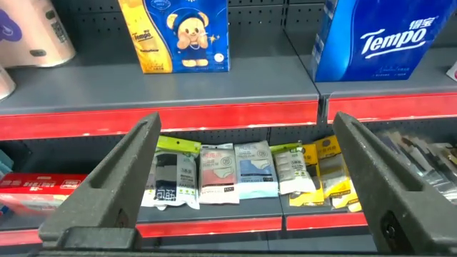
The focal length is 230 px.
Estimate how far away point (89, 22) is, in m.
0.56
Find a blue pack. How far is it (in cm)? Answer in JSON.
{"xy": [376, 35], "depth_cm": 35.0}
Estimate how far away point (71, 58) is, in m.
0.49
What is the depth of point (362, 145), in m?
0.10
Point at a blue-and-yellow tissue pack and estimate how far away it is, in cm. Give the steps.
Position in the image: (178, 28)
Edge pixels: (131, 36), (228, 36)
Span in the image = 228 - 131 = 97 px
Actual span ≈ 16.2 cm
Depth = focal length × actual span / span in the image = 230 × 16.2 / 97 = 38.4 cm
